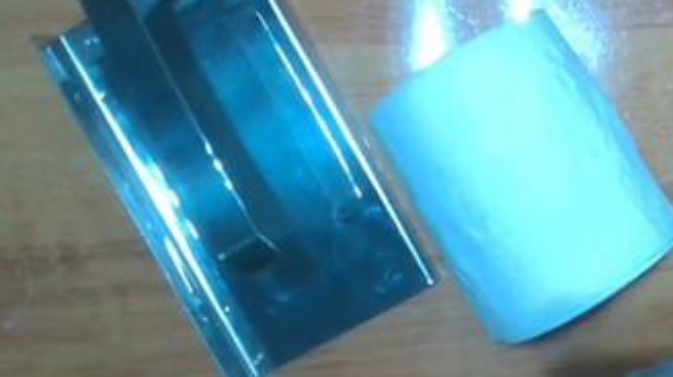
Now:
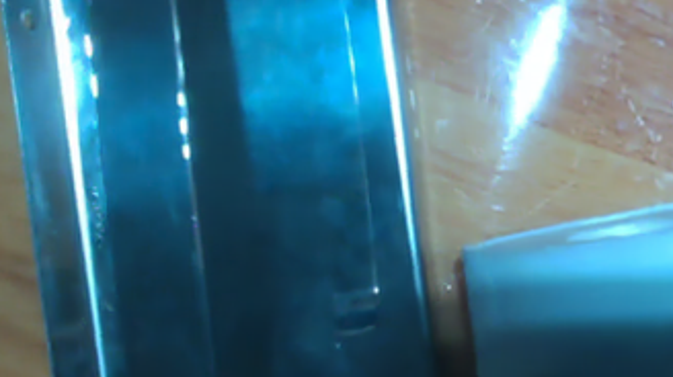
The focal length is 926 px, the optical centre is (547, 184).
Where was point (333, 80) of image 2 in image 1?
[267, 65]
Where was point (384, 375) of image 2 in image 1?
[368, 225]
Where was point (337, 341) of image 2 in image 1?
[332, 216]
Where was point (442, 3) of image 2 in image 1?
out of view
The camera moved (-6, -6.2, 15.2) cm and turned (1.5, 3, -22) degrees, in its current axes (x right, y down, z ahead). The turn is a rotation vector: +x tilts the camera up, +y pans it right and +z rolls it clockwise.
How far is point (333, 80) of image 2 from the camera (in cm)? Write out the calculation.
Match in image 1: (267, 65)
Lens distortion: small
Without the rotation = (267, 65) rotated by (-1.5, -3, 22) degrees = (277, -19)
Parallax in y = -19 - 80 = -99 px
Pixels from centre = -19 - 184 = -203 px
Depth = (focal length * move down - pixels from centre * move ahead) / parallax = (926 * (-6.2) - (-203) * 15.2) / (-99) = (-5741.2 - (-3085.6)) / (-99) = -2655.6 / (-99) = 26.8 cm
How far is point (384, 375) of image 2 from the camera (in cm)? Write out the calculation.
Match in image 1: (368, 225)
Lens distortion: small
Without the rotation = (368, 225) rotated by (-1.5, -3, 22) degrees = (311, 169)
Parallax in y = 169 - 375 = -206 px
Pixels from centre = 169 - 184 = -15 px
Depth = (focal length * move down - pixels from centre * move ahead) / parallax = (926 * (-6.2) - (-15) * 15.2) / (-206) = (-5741.2 - (-228)) / (-206) = -5513.2 / (-206) = 26.8 cm
